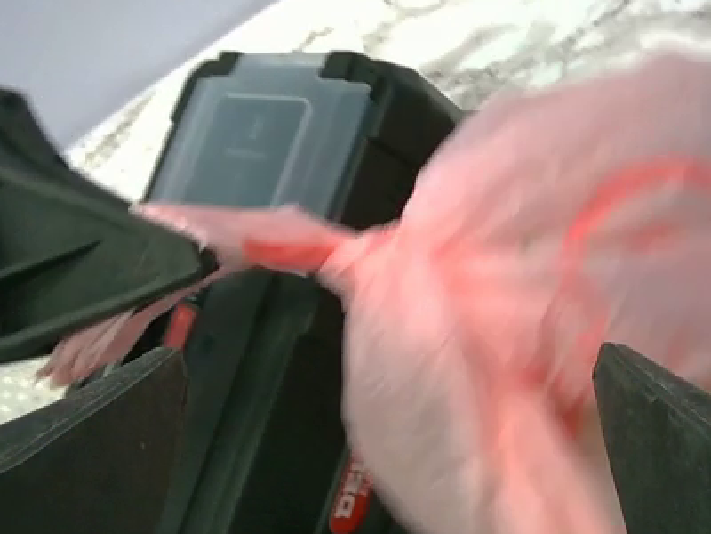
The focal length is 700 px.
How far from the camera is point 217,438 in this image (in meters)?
0.340

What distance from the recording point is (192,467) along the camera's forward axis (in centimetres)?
34.0

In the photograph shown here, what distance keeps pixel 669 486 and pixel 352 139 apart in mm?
268

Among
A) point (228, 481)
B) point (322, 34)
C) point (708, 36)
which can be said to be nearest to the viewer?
point (228, 481)

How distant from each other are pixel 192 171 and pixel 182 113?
50 millimetres

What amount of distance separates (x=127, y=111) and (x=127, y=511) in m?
0.843

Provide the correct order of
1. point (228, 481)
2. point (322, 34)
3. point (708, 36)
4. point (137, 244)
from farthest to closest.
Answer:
point (322, 34) → point (708, 36) → point (228, 481) → point (137, 244)

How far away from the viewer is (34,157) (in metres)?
0.264

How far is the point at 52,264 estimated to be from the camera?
24.1 centimetres

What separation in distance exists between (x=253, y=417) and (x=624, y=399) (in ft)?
0.767

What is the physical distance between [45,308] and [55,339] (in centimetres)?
1.1

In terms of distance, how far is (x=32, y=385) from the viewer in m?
0.741

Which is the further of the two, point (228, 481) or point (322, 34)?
point (322, 34)

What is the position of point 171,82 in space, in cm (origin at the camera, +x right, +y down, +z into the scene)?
(-21.8, -22.0, 85.6)

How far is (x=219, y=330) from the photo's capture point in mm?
361

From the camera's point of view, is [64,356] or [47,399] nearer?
[64,356]

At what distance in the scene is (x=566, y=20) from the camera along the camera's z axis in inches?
21.52

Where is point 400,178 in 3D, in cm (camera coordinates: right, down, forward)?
(2.4, -4.5, 35.8)

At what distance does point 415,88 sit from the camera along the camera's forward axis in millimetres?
355

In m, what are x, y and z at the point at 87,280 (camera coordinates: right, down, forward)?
(-0.088, 0.004, 0.239)

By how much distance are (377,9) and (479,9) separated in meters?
0.119

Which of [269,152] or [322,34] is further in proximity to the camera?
[322,34]

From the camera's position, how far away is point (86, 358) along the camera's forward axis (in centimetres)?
25.8
